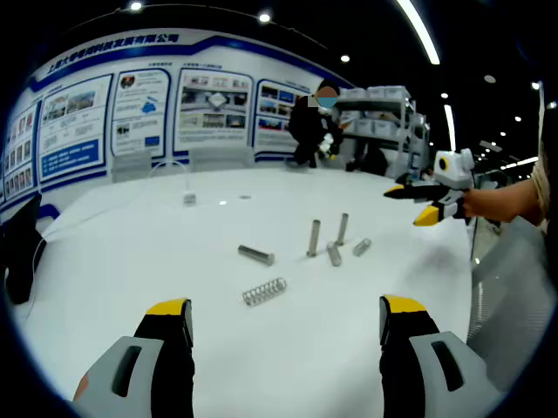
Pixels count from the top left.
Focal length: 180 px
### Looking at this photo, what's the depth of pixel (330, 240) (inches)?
Pixel (330, 240) sits about 13 inches away.

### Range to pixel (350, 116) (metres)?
The depth is 2.56 metres.

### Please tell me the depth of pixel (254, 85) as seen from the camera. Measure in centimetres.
Roughly 196 centimetres from the viewpoint.

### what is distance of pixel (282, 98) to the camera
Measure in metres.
About 2.27 metres from the camera.

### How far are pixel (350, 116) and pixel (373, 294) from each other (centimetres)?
Around 306 centimetres.

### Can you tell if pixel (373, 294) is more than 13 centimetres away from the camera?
yes

